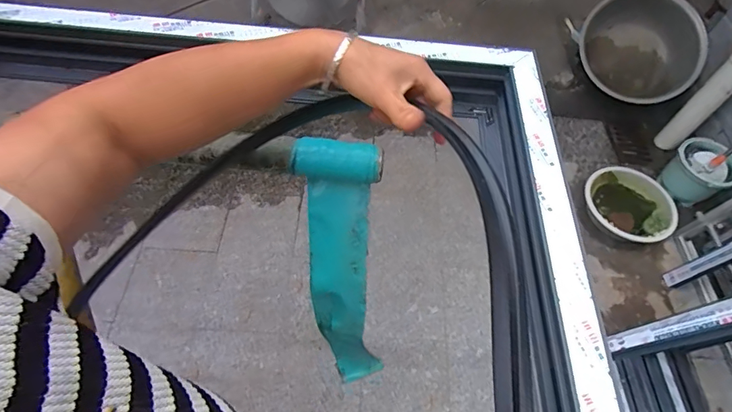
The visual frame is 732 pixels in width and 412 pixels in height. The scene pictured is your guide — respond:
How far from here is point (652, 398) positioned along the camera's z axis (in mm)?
1381

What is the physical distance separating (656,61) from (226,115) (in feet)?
7.913

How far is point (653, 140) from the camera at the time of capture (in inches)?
79.58

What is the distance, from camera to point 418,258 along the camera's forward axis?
163.3 cm

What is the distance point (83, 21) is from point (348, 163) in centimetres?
37.5

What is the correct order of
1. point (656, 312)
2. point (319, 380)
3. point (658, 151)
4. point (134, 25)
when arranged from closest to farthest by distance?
point (134, 25), point (319, 380), point (656, 312), point (658, 151)

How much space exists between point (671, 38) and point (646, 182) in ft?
2.834

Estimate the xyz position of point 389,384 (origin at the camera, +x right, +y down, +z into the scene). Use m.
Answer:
(0.079, 0.592, 1.384)

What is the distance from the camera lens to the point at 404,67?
38.6 centimetres

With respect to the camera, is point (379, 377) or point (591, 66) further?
point (591, 66)

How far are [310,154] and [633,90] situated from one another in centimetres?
217.4

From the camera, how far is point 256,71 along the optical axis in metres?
0.382

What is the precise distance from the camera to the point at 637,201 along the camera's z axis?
5.741 ft

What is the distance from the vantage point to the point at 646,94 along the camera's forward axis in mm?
2090

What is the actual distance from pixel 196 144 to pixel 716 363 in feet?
6.114

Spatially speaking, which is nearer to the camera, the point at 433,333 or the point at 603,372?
the point at 603,372

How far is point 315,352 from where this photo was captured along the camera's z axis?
4.706 feet

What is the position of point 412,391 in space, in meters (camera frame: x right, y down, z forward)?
(0.155, 0.611, 1.377)

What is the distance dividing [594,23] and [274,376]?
7.379 ft

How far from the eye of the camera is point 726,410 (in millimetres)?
1431

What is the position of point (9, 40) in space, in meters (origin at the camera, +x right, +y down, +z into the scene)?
(-0.466, -0.215, 0.545)

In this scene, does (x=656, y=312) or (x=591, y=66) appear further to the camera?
(x=591, y=66)

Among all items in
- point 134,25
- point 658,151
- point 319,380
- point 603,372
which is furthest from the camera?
point 658,151
